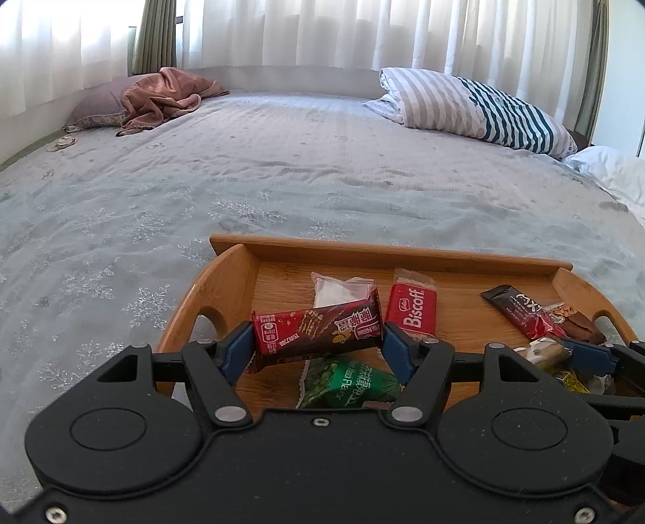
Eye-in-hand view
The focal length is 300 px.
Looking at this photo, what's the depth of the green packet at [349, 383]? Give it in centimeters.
Around 12.9cm
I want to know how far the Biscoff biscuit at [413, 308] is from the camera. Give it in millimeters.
Around 200mm
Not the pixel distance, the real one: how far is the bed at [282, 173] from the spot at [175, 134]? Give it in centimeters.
Around 36.5cm
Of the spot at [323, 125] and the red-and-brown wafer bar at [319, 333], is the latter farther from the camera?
No
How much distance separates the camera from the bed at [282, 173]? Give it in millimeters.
Around 413mm
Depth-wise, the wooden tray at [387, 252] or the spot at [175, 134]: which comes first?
The wooden tray at [387, 252]
